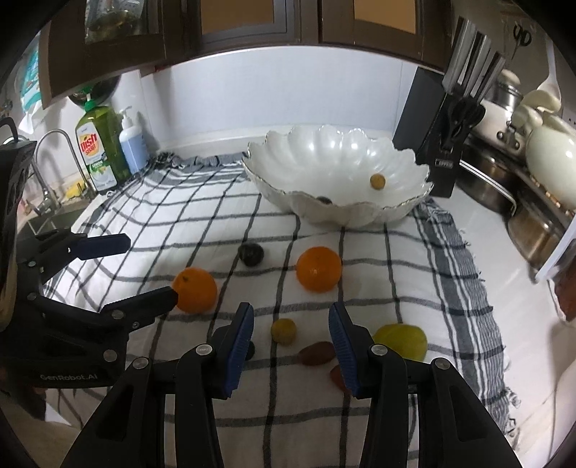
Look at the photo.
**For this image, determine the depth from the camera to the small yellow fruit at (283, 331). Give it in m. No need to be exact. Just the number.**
0.18

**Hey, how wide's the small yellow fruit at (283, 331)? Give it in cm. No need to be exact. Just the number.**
2

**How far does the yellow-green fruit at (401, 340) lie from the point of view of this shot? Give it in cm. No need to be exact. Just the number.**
14

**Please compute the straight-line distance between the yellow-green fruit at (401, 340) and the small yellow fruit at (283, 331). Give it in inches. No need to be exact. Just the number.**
4

